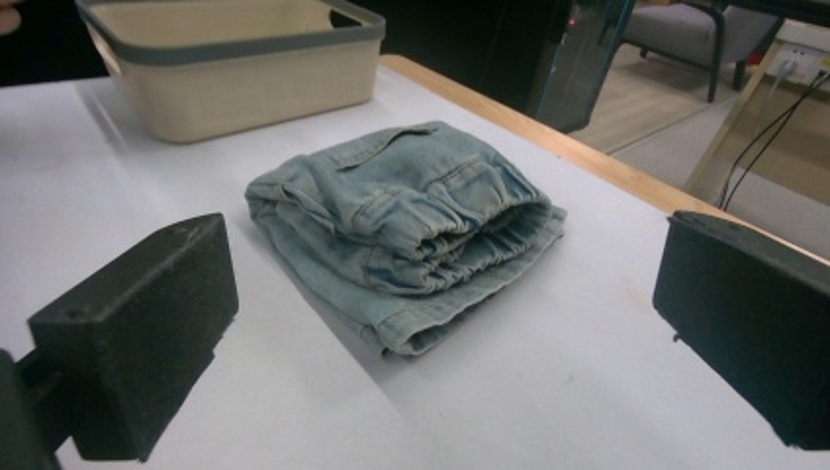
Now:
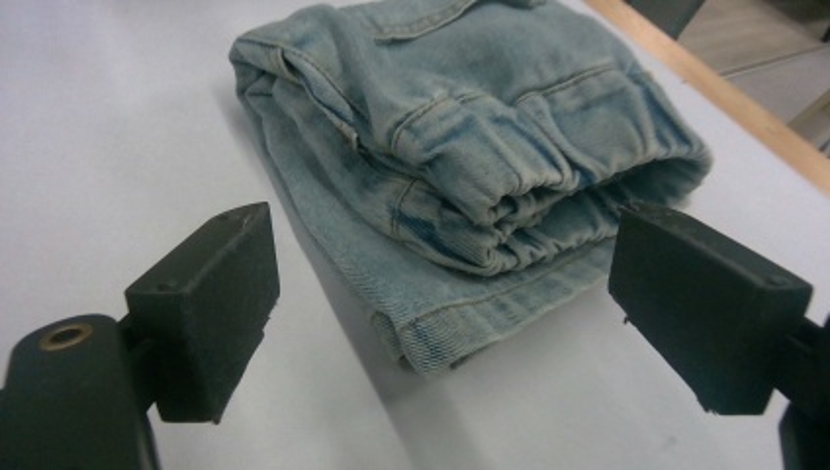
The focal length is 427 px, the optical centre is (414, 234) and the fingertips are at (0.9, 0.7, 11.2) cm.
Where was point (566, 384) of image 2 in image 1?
[495, 356]
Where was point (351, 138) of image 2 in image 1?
[330, 228]
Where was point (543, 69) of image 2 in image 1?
[438, 168]
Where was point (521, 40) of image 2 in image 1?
[422, 154]
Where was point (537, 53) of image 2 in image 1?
[433, 160]
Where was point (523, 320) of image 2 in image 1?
[452, 312]
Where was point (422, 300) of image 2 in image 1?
[388, 309]
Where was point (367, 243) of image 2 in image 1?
[351, 290]
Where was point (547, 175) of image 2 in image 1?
[446, 224]
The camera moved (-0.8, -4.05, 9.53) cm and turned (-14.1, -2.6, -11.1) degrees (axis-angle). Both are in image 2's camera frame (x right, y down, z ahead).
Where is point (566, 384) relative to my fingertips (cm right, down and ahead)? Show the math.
Match in image 1: (495, 356)
Lens distortion: small
With the camera's turn undone = (495, 356) rotated by (14.1, 2.6, 11.1) degrees = (497, 263)
Shift in y = 263 - 384 = -121 px
Pixels from centre = 263 - 234 = 29 px
Depth = (focal length * move down - pixels from centre * move ahead) / shift = (427 * (-4.05) - 29 * 9.53) / (-121) = (-1729.35 - 276.37) / (-121) = -2005.72 / (-121) = 16.6 cm
Right of the camera = (x - centre x) * depth / focal length = (566 - 414) * 16.6 / 427 = 5.9 cm
Down from the camera = (y - centre y) * depth / focal length = (384 - 234) * 16.6 / 427 = 5.8 cm
From the fingertips = (right, down, depth) - fingertips = (5.9, 5.8, 16.6) - (0.9, 0.7, 11.2) = (5.0, 5.1, 5.4) cm
Would the fingertips close on that exact spot? no
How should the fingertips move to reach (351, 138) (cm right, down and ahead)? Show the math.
Match in image 1: (330, 228)
Lens distortion: small
With the camera's turn undone = (330, 228) rotated by (14.1, 2.6, 11.1) degrees = (360, 106)
Shift in y = 106 - 138 = -32 px
Pixels from centre = 106 - 234 = -128 px
Depth = (focal length * move down - pixels from centre * move ahead) / shift = (427 * (-4.05) - (-128) * 9.53) / (-32) = (-1729.35 - (-1219.84)) / (-32) = -509.51 / (-32) = 15.9 cm
Right of the camera = (x - centre x) * depth / focal length = (351 - 414) * 15.9 / 427 = -2.3 cm
Down from the camera = (y - centre y) * depth / focal length = (138 - 234) * 15.9 / 427 = -3.6 cm
From the fingertips = (right, down, depth) - fingertips = (-2.3, -3.6, 15.9) - (0.9, 0.7, 11.2) = (-3.2, -4.3, 4.7) cm
Would the fingertips close on that exact spot? no
